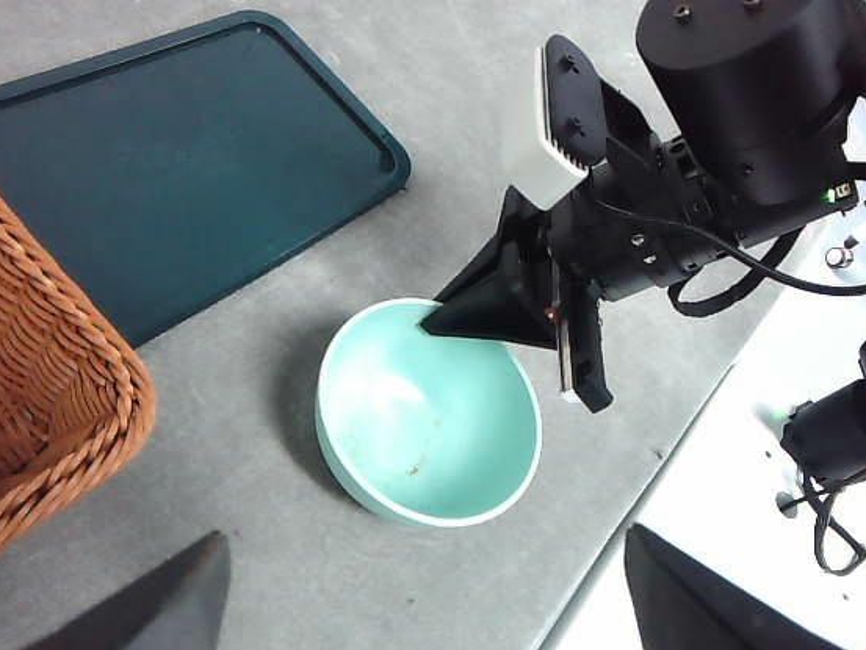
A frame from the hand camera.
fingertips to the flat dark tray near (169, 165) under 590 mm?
yes
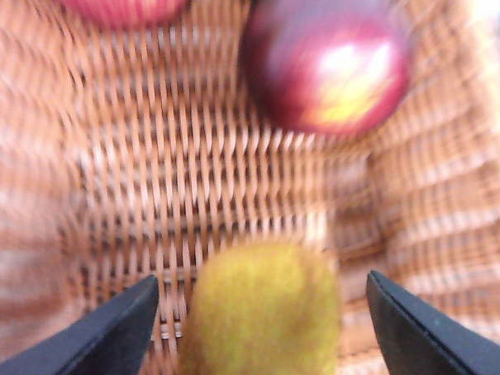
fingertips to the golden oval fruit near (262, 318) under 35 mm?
yes
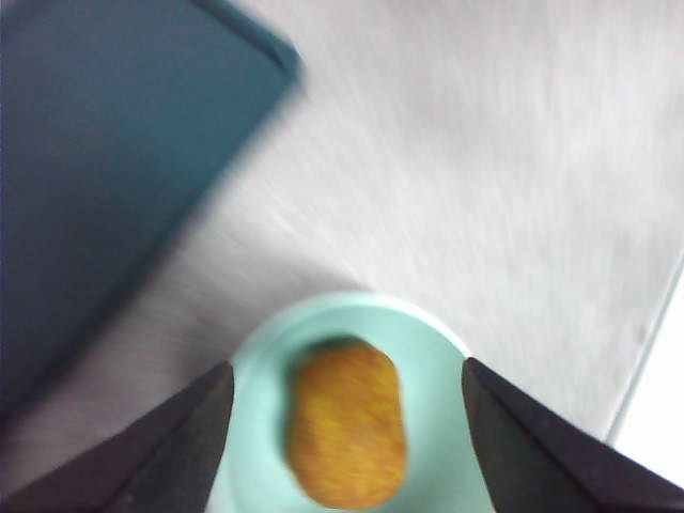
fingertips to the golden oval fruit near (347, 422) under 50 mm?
no
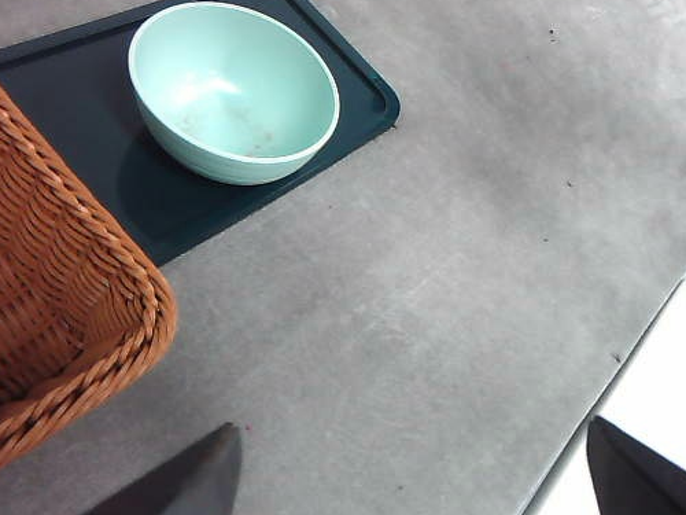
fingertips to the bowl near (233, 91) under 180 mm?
no
